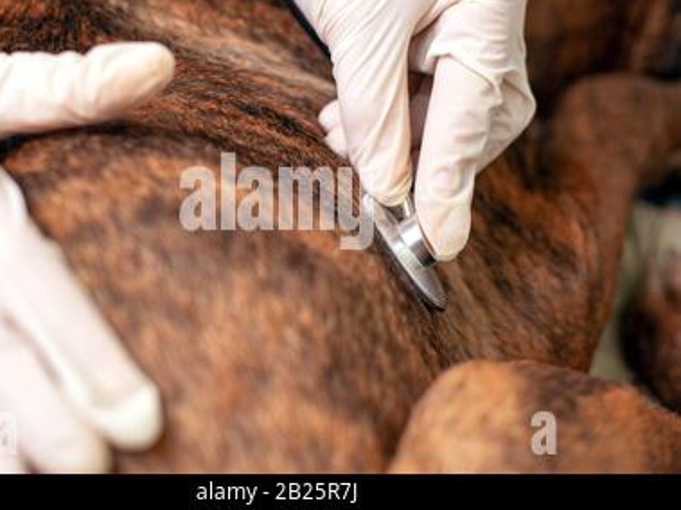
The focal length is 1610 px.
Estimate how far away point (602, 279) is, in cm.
62.5
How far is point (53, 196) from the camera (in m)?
0.44
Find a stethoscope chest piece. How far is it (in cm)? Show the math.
Location: (406, 248)
Opposite edges: (367, 194), (444, 309)
Span in pixels = sqrt((444 - 367)**2 + (309 - 194)**2) = 138 px
Actual span ~ 4.3 cm
Distance = focal length * actual span / span in pixels = 1610 * 4.3 / 138 = 50.2 cm
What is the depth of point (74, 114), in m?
0.46
